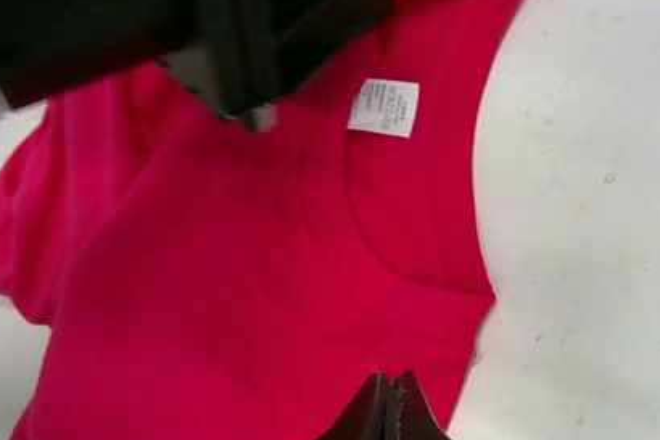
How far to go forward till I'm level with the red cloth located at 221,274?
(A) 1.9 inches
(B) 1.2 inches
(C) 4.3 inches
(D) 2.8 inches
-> C
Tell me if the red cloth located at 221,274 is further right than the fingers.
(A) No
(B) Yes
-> A
